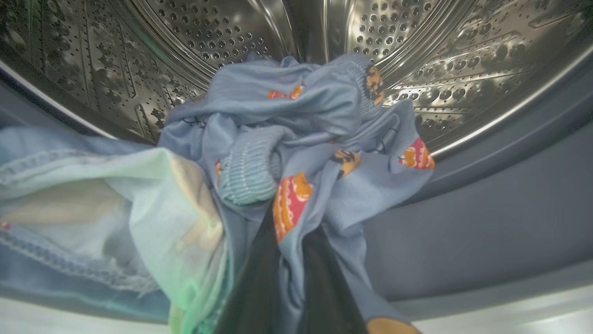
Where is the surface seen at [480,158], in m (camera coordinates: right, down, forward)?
(0.093, -0.002, 0.113)

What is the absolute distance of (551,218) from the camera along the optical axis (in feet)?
0.270

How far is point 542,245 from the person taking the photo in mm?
82

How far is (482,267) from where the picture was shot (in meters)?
0.095

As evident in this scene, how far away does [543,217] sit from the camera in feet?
0.276

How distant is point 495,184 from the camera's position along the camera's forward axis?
0.342 feet

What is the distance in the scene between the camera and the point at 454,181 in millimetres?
121

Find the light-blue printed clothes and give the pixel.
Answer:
(297,120)

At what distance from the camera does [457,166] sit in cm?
12.1

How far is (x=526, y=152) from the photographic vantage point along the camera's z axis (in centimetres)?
9.8

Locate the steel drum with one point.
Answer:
[417, 46]

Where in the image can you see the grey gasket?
(486, 222)

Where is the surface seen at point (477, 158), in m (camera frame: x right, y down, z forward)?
(0.092, -0.002, 0.115)
